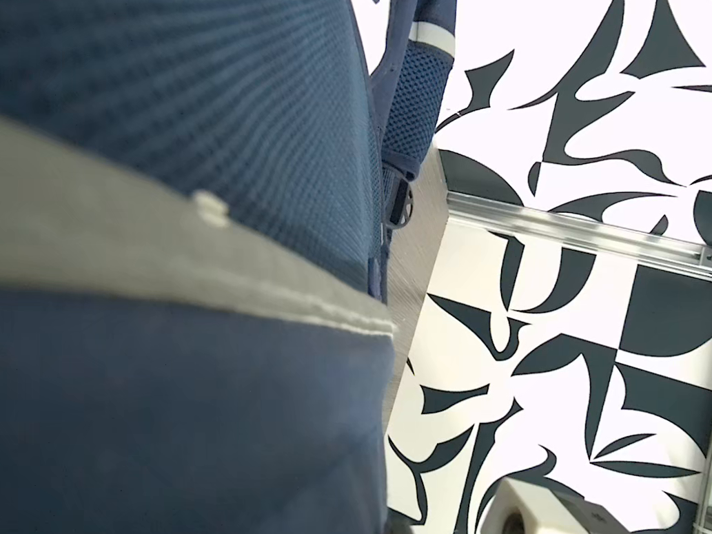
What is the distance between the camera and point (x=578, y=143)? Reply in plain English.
Point (x=578, y=143) has a depth from the camera of 561mm.
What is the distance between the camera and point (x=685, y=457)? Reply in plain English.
Point (x=685, y=457) has a depth from the camera of 629mm.
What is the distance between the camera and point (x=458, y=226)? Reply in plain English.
Point (x=458, y=226) has a depth from the camera of 802mm.
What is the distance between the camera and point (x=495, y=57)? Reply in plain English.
Point (x=495, y=57) has a depth from the camera of 476mm.
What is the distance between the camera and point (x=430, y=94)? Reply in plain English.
Point (x=430, y=94) has a depth from the camera of 285mm.
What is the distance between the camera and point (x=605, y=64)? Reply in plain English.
Point (x=605, y=64) has a depth from the camera of 437mm.
